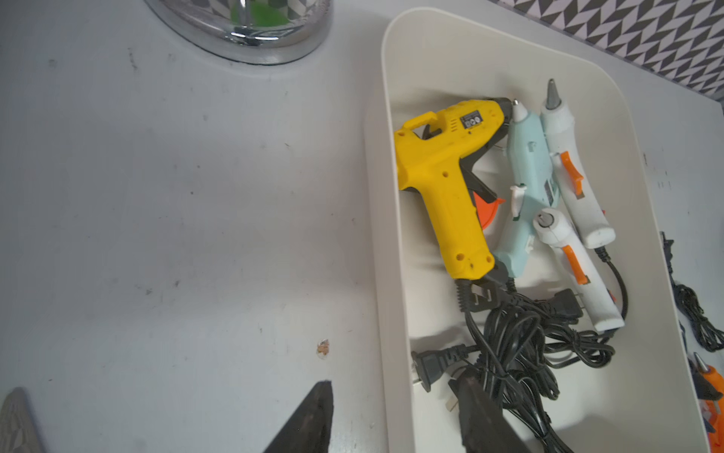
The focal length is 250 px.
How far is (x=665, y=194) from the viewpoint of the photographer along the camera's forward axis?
16.19 inches

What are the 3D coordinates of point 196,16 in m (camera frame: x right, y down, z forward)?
(-0.131, -0.151, 0.188)

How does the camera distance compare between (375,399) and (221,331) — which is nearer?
(221,331)

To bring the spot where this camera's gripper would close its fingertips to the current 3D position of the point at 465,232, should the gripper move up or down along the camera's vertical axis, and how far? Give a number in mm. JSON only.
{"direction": "up", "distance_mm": 51}

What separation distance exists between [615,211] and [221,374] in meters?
0.379

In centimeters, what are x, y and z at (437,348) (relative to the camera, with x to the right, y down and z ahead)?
(5.7, 9.4, 22.1)

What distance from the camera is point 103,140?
0.168 m

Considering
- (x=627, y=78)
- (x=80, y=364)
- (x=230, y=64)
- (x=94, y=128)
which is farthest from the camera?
(x=627, y=78)

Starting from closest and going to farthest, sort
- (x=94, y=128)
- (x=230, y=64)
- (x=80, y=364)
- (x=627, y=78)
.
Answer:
(x=80, y=364)
(x=94, y=128)
(x=230, y=64)
(x=627, y=78)

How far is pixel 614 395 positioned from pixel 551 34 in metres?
0.475

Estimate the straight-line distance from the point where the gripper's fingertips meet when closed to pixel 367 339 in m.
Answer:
0.110

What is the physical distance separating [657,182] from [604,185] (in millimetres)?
258

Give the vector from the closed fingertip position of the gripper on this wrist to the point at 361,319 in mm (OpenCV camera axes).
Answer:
(-8, 14, 107)

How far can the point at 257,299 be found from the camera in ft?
0.593

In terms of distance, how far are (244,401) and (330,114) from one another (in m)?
0.218

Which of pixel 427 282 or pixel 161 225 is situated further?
pixel 427 282

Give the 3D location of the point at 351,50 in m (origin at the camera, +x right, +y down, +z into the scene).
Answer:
(-0.020, -0.168, 0.248)

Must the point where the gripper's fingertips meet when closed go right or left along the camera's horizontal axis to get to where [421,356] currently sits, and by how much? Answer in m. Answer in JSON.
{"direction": "right", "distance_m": 0.040}

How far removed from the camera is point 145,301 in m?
0.159

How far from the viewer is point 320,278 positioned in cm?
19.8

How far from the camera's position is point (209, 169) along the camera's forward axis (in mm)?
186

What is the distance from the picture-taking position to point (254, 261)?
7.26 inches

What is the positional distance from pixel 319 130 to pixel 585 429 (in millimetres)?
370

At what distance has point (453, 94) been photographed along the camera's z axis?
0.246 m

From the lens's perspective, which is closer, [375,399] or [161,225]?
[161,225]

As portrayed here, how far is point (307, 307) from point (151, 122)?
6.57 inches

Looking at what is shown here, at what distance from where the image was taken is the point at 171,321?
6.37 inches
